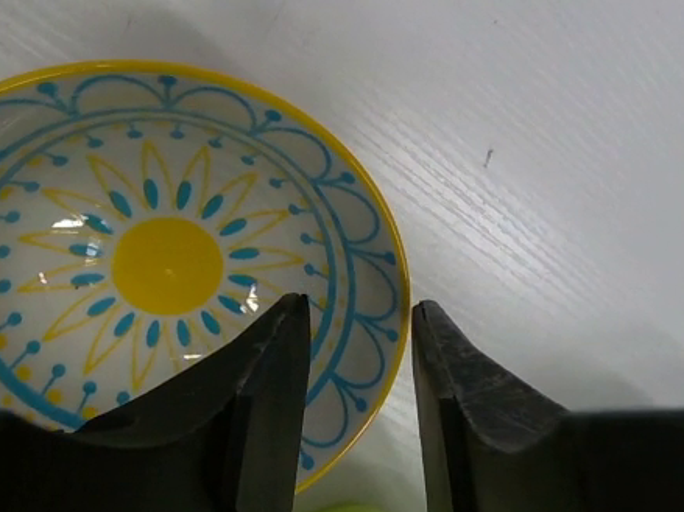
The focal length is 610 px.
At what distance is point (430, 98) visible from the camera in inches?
7.50

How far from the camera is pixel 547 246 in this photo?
0.22 m

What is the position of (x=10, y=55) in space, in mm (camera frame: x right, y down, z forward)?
(-87, -53, 165)

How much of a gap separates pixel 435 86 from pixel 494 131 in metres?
0.03

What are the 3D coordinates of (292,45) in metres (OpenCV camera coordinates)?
(-0.014, -0.061, 0.177)

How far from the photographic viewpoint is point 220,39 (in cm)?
17.3

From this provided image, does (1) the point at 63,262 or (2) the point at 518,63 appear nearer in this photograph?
(1) the point at 63,262

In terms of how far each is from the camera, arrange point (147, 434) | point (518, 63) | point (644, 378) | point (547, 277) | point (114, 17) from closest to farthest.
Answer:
point (147, 434), point (114, 17), point (518, 63), point (547, 277), point (644, 378)

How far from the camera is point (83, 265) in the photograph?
17.5 centimetres

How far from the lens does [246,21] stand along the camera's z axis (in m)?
0.17

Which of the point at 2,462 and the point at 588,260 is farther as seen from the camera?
the point at 588,260

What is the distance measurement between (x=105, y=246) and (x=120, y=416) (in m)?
0.10

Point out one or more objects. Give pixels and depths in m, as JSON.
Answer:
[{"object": "bowl", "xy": [164, 265], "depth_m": 0.184}]

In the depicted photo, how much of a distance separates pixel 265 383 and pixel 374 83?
4.69 inches

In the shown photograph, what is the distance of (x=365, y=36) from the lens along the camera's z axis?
0.18 meters

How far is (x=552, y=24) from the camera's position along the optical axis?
0.621ft

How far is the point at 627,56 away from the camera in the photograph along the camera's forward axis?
19.8 centimetres

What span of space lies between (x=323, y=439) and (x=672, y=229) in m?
0.16
